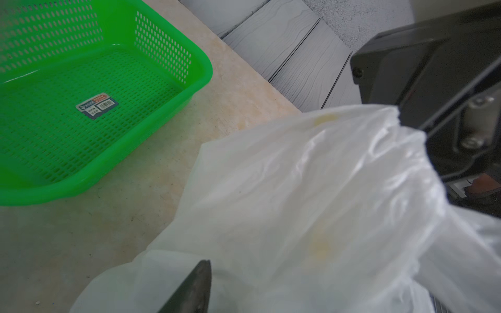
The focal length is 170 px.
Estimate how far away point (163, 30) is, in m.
0.358
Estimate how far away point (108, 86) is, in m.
0.345
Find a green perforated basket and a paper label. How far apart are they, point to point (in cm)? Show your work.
Green perforated basket: pixel (84, 52), depth ~ 34.9 cm
Paper label: pixel (96, 106), depth ~ 32.1 cm
Offset across the image ~ 11.9 cm
Depth offset = 34.9 - 32.1 = 2.8 cm
Distance = sqrt(offset across the image**2 + depth offset**2) = sqrt(11.9**2 + 2.8**2) = 12.2 cm
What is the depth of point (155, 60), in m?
0.401
